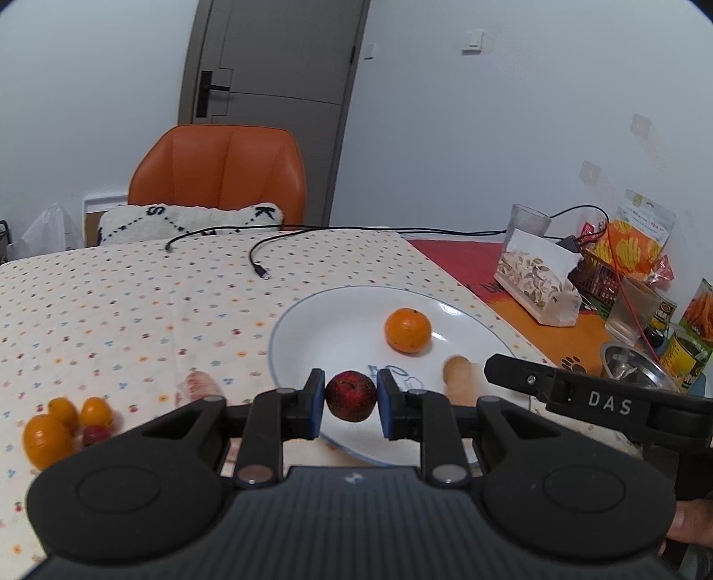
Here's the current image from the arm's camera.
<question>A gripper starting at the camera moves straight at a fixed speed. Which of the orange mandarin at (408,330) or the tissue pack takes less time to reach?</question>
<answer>The orange mandarin</answer>
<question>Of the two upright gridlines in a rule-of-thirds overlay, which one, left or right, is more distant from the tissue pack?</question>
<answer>Left</answer>
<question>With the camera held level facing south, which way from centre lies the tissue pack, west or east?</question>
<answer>West</answer>
